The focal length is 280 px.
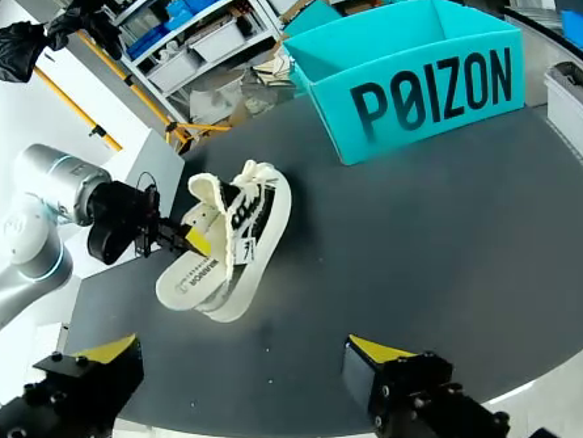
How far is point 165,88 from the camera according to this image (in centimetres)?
205.9

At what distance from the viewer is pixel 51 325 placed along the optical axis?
820mm

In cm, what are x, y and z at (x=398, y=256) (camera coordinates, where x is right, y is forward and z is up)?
(13.3, 31.9, -4.2)

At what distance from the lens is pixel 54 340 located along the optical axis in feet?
2.444

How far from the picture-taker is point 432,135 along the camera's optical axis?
40.0 centimetres

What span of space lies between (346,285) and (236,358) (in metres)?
0.170

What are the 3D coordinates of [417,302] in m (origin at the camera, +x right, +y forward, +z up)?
(0.144, 0.277, -0.088)

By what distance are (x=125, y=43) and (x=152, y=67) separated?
466 mm

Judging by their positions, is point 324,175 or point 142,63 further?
point 142,63

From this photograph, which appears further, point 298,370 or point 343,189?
point 343,189

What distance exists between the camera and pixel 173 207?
597mm

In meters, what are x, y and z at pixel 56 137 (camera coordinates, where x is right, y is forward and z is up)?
(-1.517, 1.286, 0.610)

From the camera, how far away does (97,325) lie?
0.476 m

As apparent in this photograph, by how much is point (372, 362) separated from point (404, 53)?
36.5 cm

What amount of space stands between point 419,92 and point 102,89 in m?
2.301

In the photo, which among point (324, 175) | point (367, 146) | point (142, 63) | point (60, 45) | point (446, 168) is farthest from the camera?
point (142, 63)

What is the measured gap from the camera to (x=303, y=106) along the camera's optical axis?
0.609 m

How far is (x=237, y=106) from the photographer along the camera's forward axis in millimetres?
2213

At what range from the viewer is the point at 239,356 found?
32.1 cm

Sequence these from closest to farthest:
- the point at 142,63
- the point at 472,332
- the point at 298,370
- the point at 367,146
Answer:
the point at 472,332 → the point at 298,370 → the point at 367,146 → the point at 142,63

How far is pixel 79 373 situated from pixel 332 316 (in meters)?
0.286

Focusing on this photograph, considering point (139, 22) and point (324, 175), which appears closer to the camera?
point (324, 175)

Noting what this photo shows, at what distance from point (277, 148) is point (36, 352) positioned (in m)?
1.415
